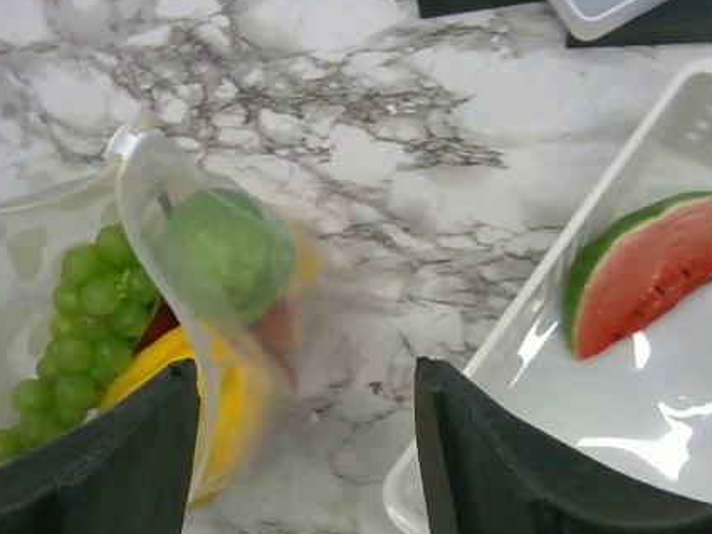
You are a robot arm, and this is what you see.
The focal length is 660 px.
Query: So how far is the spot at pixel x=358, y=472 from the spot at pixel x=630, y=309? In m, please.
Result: Looks like 0.194 m.
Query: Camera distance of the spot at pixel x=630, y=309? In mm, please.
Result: 389 mm.
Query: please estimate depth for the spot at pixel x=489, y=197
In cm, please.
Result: Estimated at 44.5 cm.
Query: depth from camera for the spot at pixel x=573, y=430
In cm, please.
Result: I'd say 39.7 cm.
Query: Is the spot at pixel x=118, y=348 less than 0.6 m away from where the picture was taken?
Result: Yes
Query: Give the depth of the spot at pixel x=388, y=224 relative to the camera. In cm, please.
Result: Estimated at 45.5 cm.
